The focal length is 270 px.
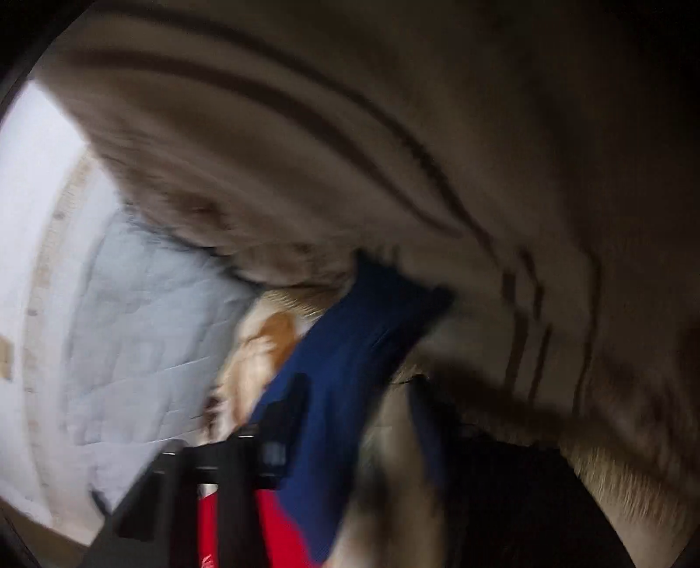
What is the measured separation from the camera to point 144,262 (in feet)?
0.828

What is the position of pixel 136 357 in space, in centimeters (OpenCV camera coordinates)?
(-26.2, 5.9, 24.1)

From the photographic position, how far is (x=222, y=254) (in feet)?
0.869

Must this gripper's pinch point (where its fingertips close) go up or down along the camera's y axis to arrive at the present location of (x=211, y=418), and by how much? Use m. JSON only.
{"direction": "down", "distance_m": 0.087}

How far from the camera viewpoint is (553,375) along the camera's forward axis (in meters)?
0.083

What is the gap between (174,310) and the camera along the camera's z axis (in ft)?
0.816

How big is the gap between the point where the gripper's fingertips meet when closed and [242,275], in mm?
202

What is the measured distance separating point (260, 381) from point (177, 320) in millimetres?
141

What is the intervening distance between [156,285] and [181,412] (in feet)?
0.492

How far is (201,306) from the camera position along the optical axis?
254mm

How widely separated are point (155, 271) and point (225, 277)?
0.097 m

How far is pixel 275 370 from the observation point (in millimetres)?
185

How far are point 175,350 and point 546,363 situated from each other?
317 mm

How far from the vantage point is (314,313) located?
20.2 centimetres

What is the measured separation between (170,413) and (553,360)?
13.58 inches

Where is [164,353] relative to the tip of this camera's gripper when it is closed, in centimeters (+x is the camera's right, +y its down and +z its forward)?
(-21.3, 1.4, 11.4)

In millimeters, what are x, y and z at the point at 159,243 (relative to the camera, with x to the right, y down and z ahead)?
(-235, -77, 254)

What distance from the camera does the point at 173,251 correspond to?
0.833ft

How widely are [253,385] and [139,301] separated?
0.660 feet

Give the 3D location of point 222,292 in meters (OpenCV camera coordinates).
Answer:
(-0.141, -0.016, 0.263)

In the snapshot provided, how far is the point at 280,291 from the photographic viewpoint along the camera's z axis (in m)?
0.246
